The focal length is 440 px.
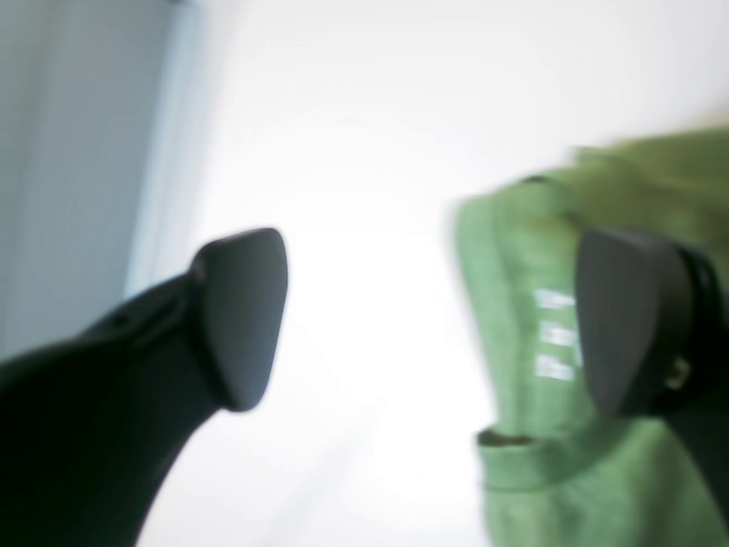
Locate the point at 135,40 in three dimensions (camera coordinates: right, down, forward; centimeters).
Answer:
(-23.4, -24.2, 50.9)

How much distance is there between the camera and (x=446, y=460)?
9.13 inches

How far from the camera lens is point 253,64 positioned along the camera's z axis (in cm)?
38.2

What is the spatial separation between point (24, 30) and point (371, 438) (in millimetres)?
494

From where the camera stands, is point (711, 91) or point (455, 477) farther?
point (455, 477)

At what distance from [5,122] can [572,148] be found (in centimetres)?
53.4

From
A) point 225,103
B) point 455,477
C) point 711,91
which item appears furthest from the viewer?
point 225,103

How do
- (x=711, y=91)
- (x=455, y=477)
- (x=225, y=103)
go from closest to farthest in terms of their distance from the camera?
1. (x=711, y=91)
2. (x=455, y=477)
3. (x=225, y=103)

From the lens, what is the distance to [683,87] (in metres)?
0.153

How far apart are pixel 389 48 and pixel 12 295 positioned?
506 mm

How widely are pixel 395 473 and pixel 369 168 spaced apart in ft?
0.604

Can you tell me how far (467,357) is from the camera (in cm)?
22.3

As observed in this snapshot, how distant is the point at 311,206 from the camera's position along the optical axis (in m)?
0.321

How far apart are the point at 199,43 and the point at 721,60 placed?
44.7 cm

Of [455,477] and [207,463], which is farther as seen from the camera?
[207,463]

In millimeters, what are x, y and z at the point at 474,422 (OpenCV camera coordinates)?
(56, 76, 219)

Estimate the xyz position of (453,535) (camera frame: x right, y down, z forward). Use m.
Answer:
(0.047, 0.139, 0.228)

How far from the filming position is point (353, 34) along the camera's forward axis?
0.952 feet

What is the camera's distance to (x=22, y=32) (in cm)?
46.7

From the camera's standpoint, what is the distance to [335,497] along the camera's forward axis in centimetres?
29.7

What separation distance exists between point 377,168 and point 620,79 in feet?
0.467

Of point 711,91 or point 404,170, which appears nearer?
point 711,91

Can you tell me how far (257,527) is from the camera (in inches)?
14.35
